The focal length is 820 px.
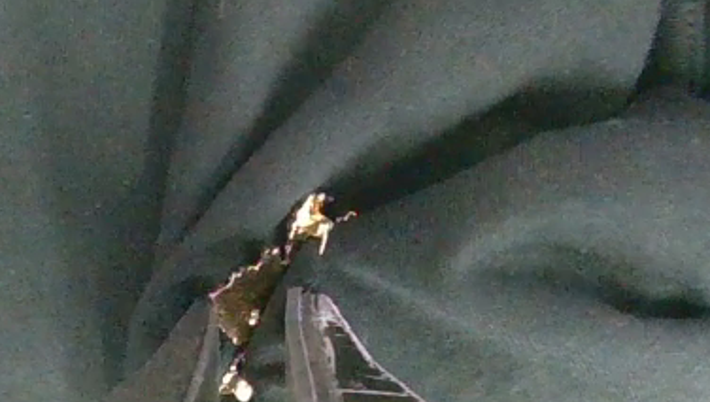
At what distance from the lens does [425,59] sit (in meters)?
0.13

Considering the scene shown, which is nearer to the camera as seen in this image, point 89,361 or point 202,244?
point 202,244

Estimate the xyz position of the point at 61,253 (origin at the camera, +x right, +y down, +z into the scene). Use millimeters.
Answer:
(-54, 10, 144)

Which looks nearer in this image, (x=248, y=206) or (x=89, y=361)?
(x=248, y=206)

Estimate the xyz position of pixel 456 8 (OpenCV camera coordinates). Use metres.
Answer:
(0.016, -0.031, 0.133)

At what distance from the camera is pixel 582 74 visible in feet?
0.47

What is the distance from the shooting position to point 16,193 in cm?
13.5

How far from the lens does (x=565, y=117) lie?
148 mm

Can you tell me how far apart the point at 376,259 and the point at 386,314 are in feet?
0.03

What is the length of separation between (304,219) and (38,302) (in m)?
0.05

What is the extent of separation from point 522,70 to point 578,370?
0.176ft

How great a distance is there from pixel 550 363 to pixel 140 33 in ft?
0.30

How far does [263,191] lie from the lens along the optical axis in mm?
134

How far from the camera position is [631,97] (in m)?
0.15

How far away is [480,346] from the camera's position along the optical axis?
0.14m

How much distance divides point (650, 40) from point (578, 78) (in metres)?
0.01

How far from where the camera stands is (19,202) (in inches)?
5.36

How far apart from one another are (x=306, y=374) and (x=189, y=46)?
0.06m

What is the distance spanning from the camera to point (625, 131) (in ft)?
0.47

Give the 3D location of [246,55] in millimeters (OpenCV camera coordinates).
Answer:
(-18, -23, 130)
